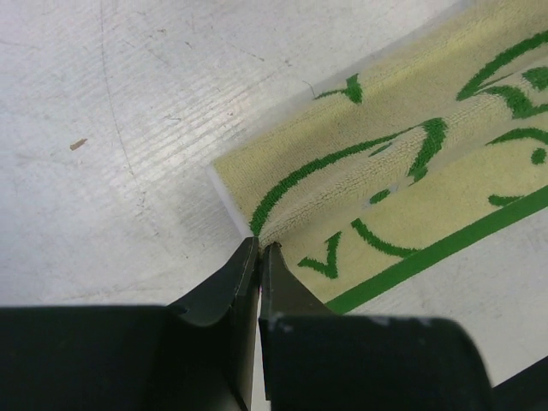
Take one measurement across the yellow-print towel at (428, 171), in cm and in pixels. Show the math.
Actual size: about 14.8 cm
Opposite edges: (370, 67), (469, 242)
Size in pixels = sqrt((469 - 370)^2 + (242 - 67)^2) = 201 px
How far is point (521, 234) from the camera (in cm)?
25.8
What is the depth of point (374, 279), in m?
0.248
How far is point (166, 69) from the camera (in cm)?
21.3
